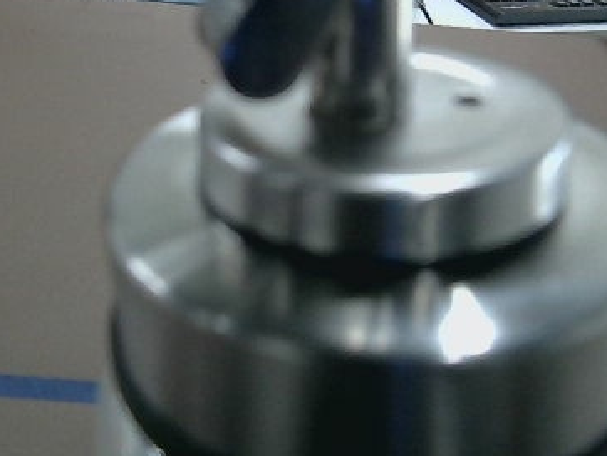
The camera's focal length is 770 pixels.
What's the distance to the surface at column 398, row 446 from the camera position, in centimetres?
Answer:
15 cm
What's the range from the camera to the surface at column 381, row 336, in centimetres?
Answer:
14 cm
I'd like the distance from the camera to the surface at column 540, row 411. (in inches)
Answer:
6 in
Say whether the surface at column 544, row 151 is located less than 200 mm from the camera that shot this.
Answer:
Yep
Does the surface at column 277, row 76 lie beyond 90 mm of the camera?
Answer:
Yep
